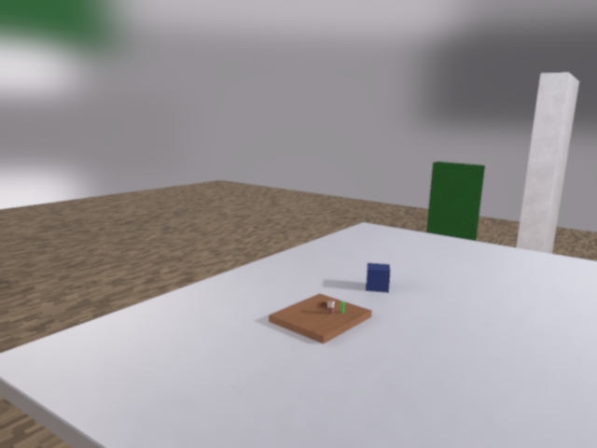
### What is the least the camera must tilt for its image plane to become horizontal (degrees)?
77

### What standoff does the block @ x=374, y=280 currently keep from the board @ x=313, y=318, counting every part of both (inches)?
4.2

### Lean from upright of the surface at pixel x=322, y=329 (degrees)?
89

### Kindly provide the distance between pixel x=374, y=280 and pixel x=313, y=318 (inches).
8.7

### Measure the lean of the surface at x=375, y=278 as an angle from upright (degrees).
0

